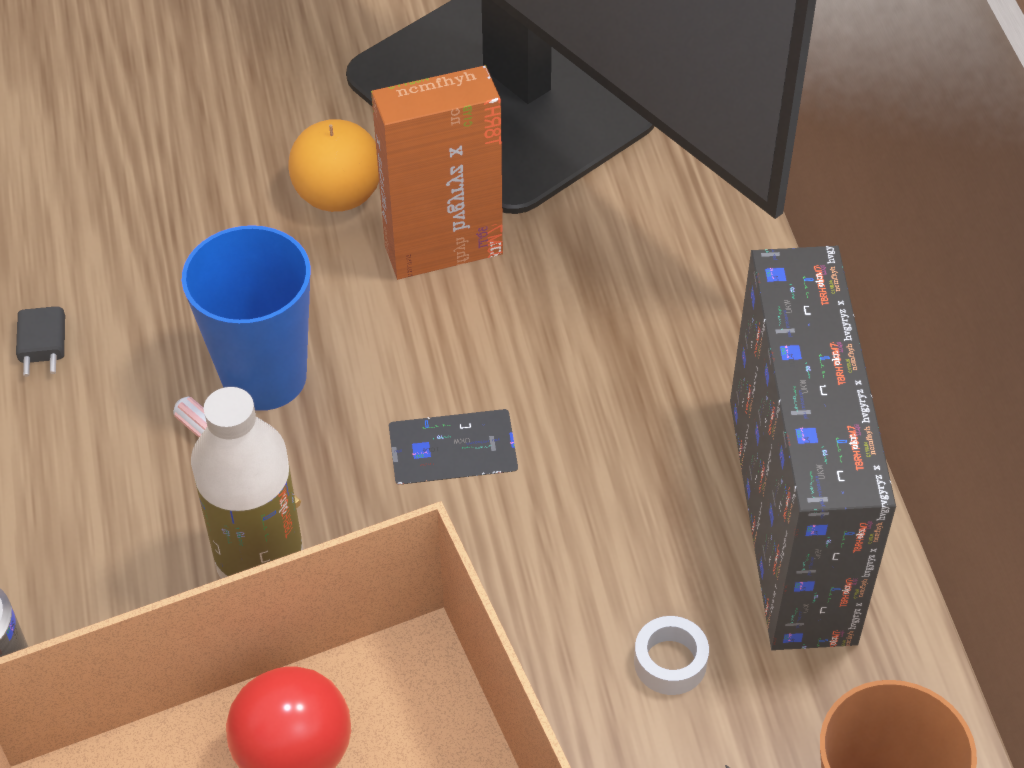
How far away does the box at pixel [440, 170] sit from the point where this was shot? ~4.5 ft
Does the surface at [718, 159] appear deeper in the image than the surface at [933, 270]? no
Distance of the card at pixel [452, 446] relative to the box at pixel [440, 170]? ~0.6 ft
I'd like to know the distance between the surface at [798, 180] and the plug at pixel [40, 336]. ~2.7 ft
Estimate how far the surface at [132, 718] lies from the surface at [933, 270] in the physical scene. ~2.5 ft
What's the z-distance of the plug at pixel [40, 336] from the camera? ~4.6 ft
